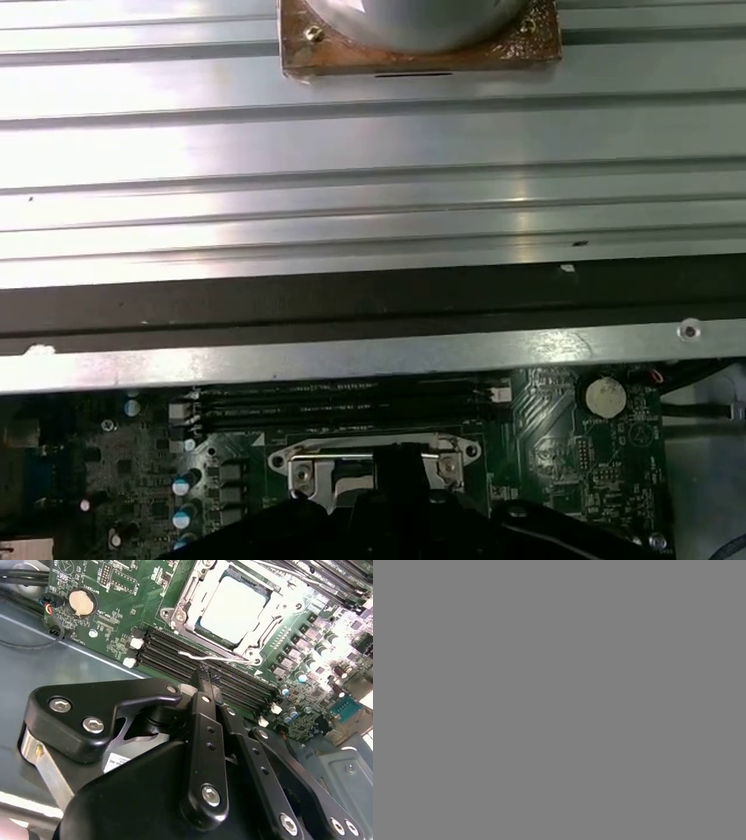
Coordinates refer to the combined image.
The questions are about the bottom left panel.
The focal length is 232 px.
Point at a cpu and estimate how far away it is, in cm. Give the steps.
Location: (233, 610)
Edges: (220, 636), (247, 586)
Size in the image = √((247 - 220)² + (636 - 586)²) = 57 px
True size ≈ 4.3 cm
Distance from the camera = focal length × true size / size in the image = 232 × 4.3 / 57 = 17.5 cm
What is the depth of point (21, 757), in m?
0.08
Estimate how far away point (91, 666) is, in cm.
20.6
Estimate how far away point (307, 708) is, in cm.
24.3
